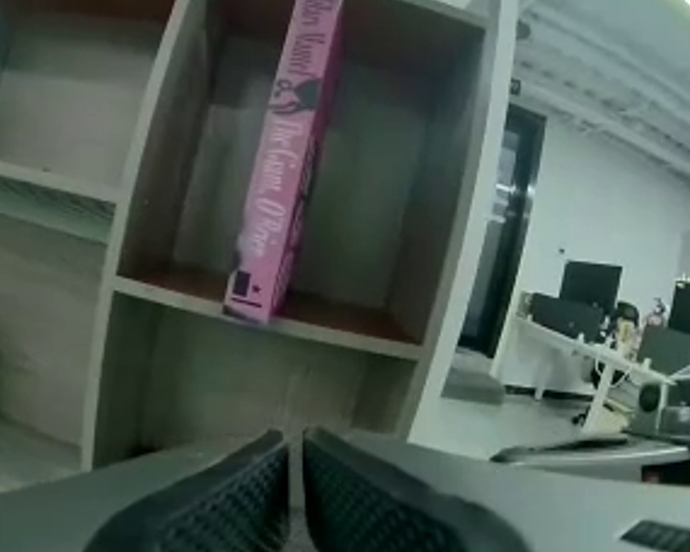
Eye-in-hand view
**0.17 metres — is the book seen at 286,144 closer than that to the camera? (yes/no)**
no

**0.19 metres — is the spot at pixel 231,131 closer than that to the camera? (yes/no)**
no

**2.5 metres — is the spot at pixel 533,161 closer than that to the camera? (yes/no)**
no

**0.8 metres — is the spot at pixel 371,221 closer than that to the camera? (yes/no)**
yes

